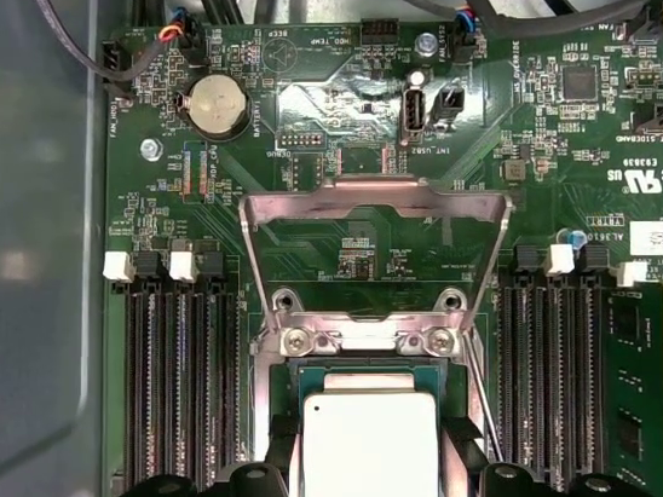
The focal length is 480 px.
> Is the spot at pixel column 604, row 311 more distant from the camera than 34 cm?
No.
